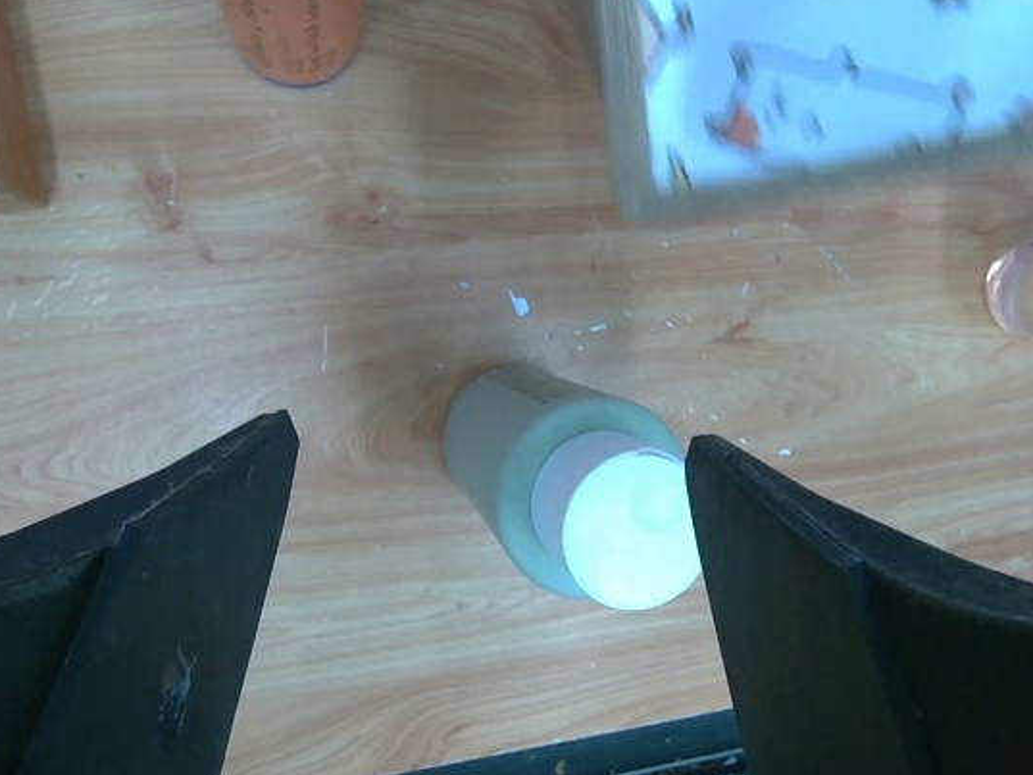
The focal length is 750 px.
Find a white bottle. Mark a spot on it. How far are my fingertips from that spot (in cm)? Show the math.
Where the fingertips would meet: pixel (488, 444), depth ~ 14.9 cm
White bottle: pixel (572, 470), depth ~ 21.8 cm
Ahead = object depth - fingertip depth = 21.8 - 14.9 = 6.9 cm
Right of the fingertips ~ 2.4 cm
Down from the fingertips ~ 1.6 cm
Distance = sqrt(ahead**2 + right**2 + down**2) = sqrt(6.9**2 + 2.4**2 + 1.6**2) = 7.5 cm
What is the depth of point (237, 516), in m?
0.12
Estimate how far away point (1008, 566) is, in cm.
43.7
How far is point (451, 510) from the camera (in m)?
0.36
